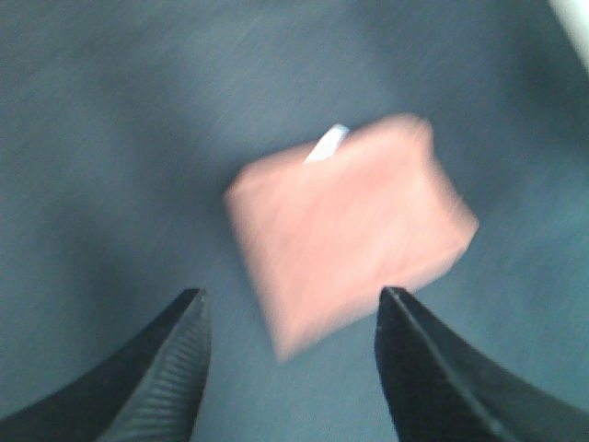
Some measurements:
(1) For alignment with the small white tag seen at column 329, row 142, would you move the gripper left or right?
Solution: right
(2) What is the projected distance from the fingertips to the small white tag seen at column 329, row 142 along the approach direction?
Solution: approximately 10.9 inches
